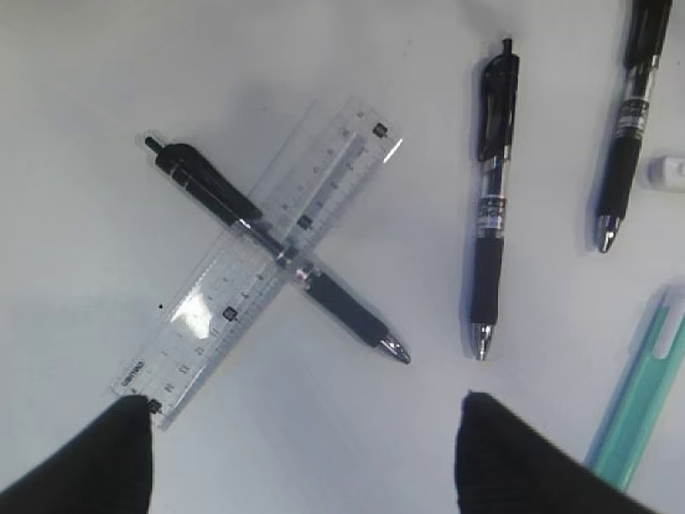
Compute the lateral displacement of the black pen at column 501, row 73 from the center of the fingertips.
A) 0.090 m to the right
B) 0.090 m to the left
A
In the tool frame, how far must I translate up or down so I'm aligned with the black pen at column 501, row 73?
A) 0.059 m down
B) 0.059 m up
B
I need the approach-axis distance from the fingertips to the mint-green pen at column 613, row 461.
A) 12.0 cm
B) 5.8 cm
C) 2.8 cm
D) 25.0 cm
A
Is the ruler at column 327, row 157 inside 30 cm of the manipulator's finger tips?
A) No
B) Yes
B
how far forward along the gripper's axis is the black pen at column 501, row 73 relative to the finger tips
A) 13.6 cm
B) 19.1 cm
B
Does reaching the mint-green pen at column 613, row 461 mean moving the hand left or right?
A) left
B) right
B
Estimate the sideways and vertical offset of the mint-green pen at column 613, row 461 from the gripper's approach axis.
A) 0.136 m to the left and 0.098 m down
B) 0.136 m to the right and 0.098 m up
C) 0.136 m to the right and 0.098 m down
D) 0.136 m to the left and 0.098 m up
C
